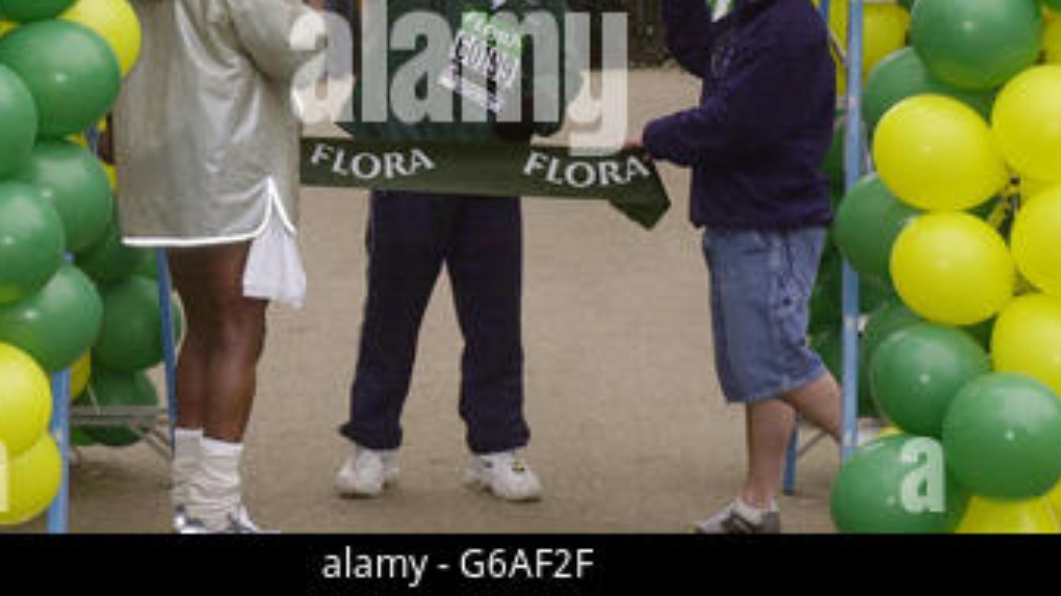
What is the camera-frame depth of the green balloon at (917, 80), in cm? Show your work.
Edges: (863, 111), (993, 93)
True size parallel to the image plane: about 31.5 cm
Size in the image = sqrt((993 - 863)^2 + (111 - 93)^2) = 131 px
Focal length: about 2060 px
Depth = focal length * true size / size in the image = 2060 * 31.5 / 131 = 495.3 cm
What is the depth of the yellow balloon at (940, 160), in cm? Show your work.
Edges: (871, 160), (1005, 160)
True size parallel to the image plane: about 30.8 cm
Size in the image = 1005 - 871 = 134 px
Depth = focal length * true size / size in the image = 2060 * 30.8 / 134 = 473.5 cm
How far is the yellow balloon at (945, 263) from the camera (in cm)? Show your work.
Edges: (889, 269), (1016, 270)
True size parallel to the image plane: about 29.1 cm
Size in the image = sqrt((1016 - 889)^2 + (270 - 269)^2) = 127 px
Depth = focal length * true size / size in the image = 2060 * 29.1 / 127 = 472.0 cm
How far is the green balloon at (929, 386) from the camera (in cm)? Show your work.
Edges: (963, 330), (896, 426)
True size parallel to the image plane: about 27.0 cm
Size in the image = sqrt((963 - 896)^2 + (426 - 330)^2) = 117 px
Depth = focal length * true size / size in the image = 2060 * 27.0 / 117 = 475.4 cm
